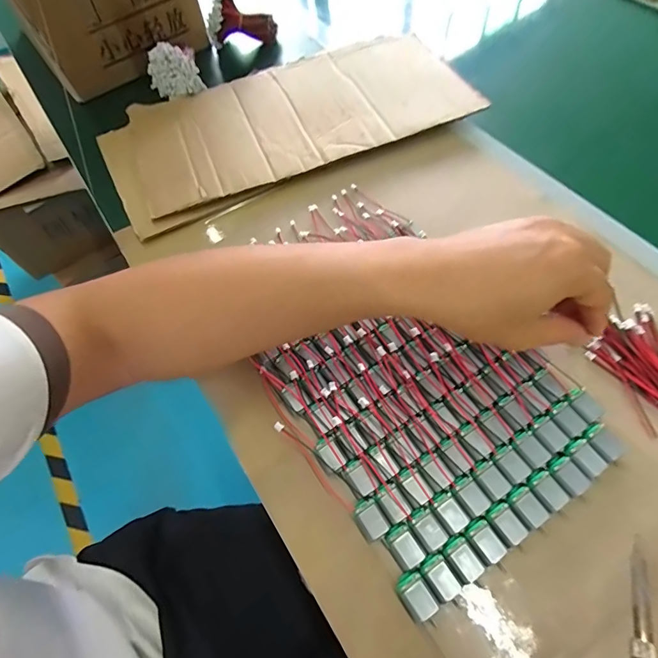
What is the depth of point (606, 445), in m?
0.30
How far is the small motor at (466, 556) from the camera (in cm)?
28.1
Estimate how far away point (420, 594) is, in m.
0.26
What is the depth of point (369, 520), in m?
0.29
